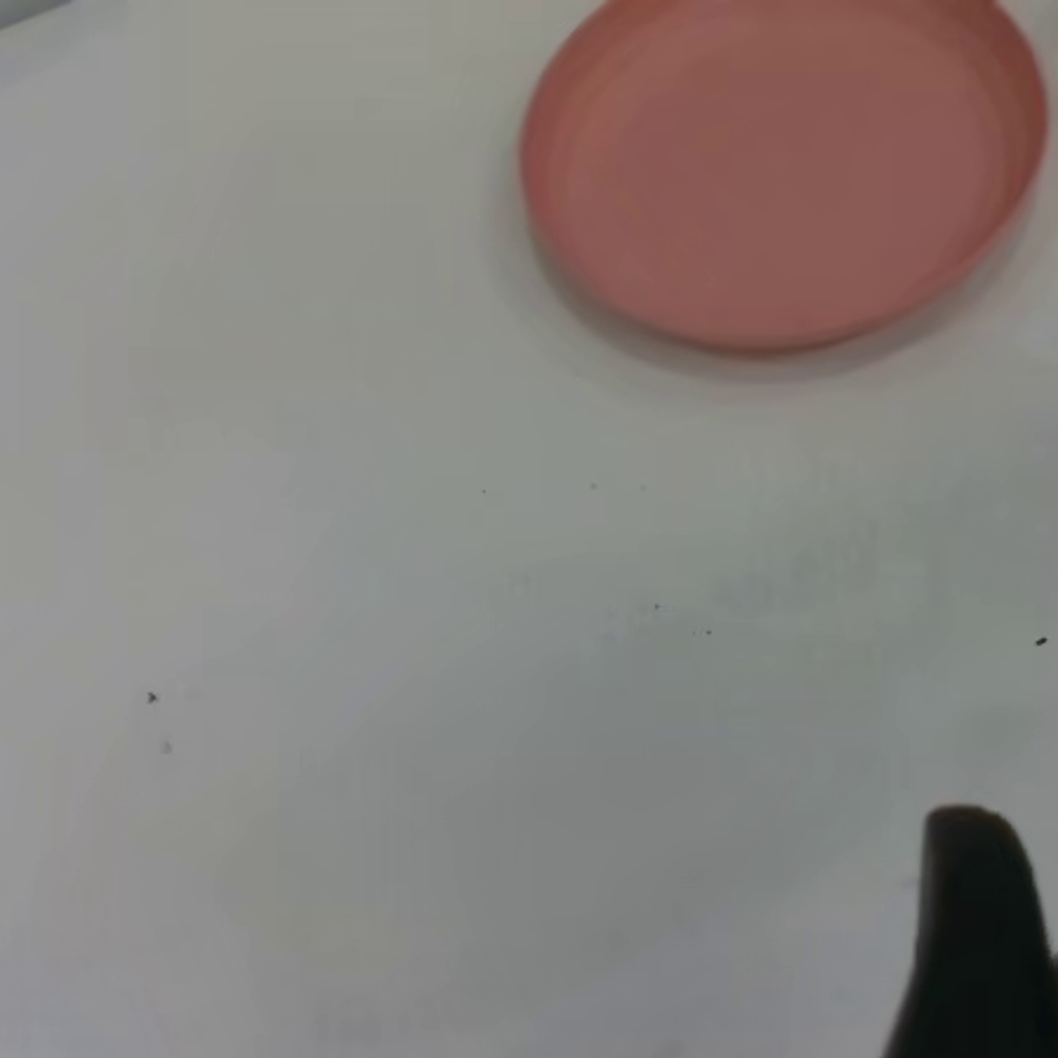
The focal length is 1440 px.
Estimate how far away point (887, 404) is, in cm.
50.7
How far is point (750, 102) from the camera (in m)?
0.575
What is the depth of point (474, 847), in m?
0.448
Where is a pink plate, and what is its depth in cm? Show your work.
Pixel: (759, 175)
Edges: (524, 175), (1035, 175)
Span in pixels = 1035 − 524 = 511 px
Physical span ≈ 19.3 cm
Distance = focal length × physical span / span in pixels = 1440 × 19.3 / 511 = 54.4 cm
